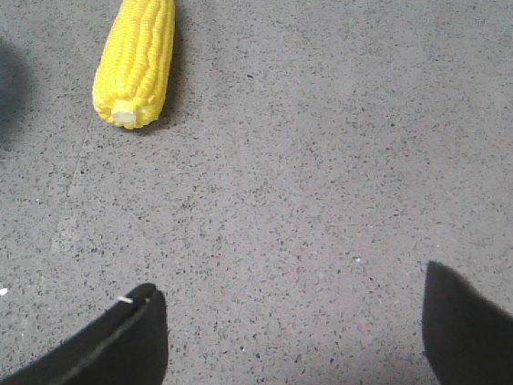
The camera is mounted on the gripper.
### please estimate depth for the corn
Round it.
33 cm

